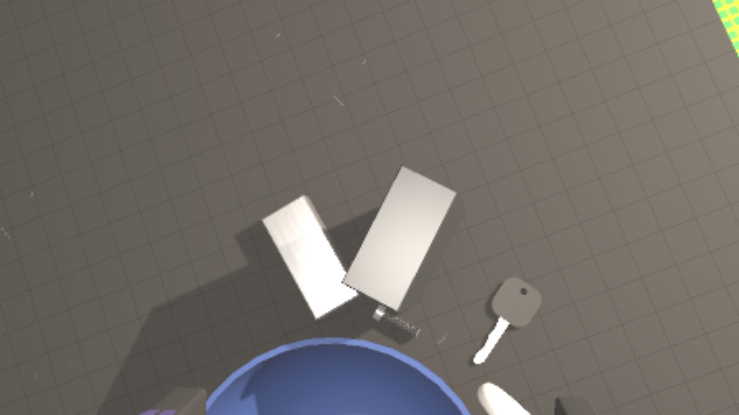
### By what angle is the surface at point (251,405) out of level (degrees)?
Approximately 61 degrees.

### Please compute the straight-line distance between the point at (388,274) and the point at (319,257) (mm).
Approximately 99 mm.

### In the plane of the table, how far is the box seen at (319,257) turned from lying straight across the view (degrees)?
Approximately 60 degrees.

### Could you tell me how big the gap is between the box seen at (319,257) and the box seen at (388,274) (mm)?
Approximately 9 mm.

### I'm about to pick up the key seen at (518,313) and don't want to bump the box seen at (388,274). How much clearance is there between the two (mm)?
Approximately 37 mm.

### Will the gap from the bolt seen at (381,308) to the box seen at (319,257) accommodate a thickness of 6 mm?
Yes.

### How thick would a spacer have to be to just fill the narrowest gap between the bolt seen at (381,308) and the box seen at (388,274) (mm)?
Approximately 10 mm.

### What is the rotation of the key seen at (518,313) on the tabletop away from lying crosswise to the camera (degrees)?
Approximately 55 degrees.

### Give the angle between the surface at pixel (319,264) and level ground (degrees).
Approximately 0 degrees.

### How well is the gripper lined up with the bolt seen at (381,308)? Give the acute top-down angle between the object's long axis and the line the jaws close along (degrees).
Approximately 27 degrees.

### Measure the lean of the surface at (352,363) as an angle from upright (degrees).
Approximately 34 degrees.

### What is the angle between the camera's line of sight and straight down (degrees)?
Approximately 11 degrees.

